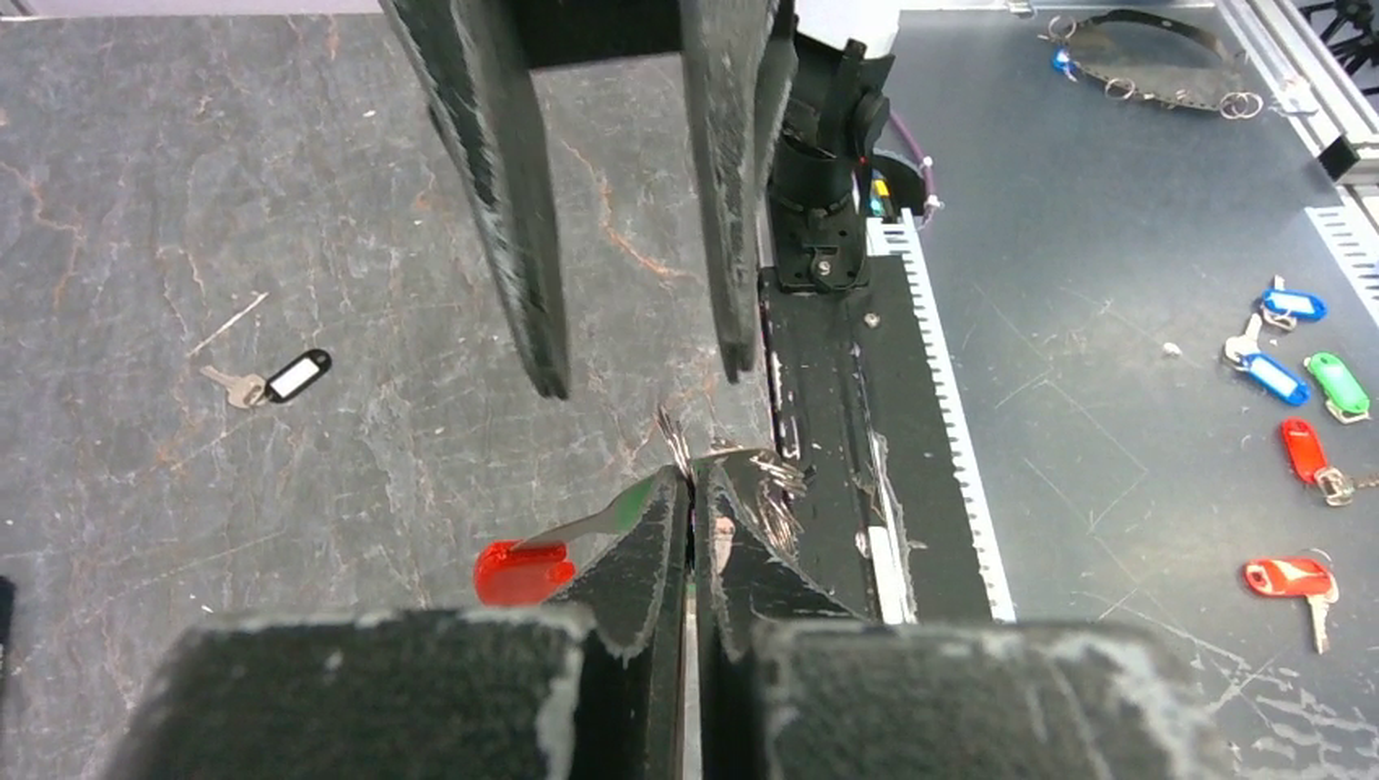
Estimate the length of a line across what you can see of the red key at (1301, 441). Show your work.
True size ≈ 4.2 cm
Edges: (1293, 418), (1315, 477)
Apparent size = √((1315 − 1293)² + (477 − 418)²) = 63 px
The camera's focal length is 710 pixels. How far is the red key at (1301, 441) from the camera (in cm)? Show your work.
Distance from the camera = focal length × true size ÷ apparent size = 710 × 4.2 ÷ 63 = 47.3 cm
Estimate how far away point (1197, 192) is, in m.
0.59
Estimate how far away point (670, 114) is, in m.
0.62
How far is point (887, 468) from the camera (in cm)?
45.9
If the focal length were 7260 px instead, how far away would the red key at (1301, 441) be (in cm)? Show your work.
Distance from the camera = focal length × true size ÷ apparent size = 7260 × 4.2 ÷ 63 = 484.0 cm
